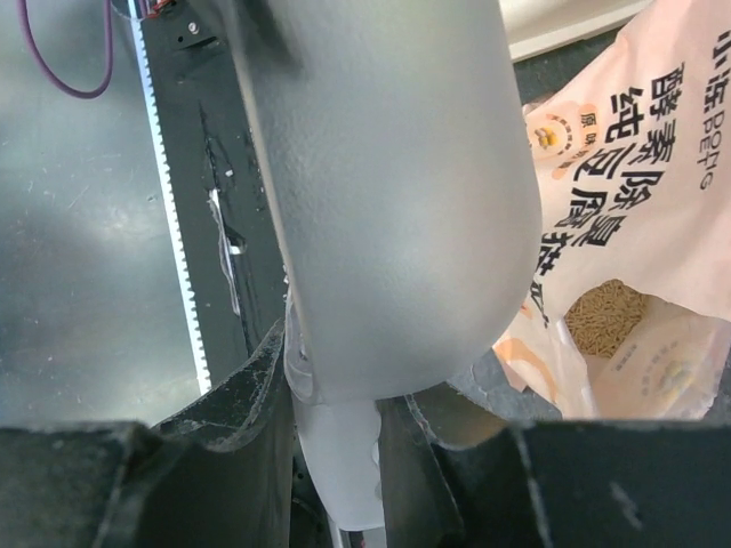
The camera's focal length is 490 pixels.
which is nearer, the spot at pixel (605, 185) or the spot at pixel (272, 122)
The spot at pixel (272, 122)
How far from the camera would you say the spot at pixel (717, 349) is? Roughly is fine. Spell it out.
Ten inches
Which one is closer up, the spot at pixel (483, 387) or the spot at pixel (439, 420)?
The spot at pixel (439, 420)
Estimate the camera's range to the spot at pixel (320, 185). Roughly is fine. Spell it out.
Three inches
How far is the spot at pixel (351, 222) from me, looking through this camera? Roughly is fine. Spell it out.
Three inches
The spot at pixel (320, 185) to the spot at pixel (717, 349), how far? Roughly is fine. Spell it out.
Ten inches
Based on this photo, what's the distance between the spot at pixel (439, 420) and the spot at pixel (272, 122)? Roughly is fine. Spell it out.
Two inches
